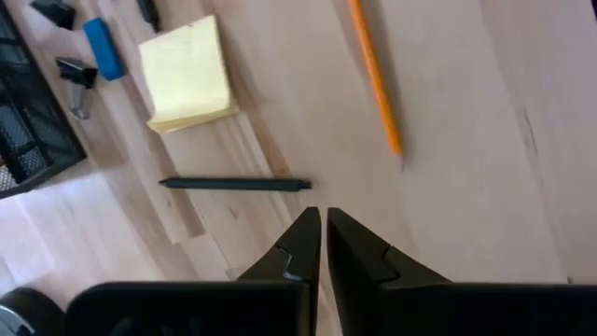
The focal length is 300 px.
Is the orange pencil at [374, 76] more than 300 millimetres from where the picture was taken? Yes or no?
no
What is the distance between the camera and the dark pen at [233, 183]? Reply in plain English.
Looking through the camera, the dark pen at [233, 183] is about 259 millimetres away.
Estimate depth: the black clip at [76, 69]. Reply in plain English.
In this image, the depth of the black clip at [76, 69] is roughly 268 millimetres.
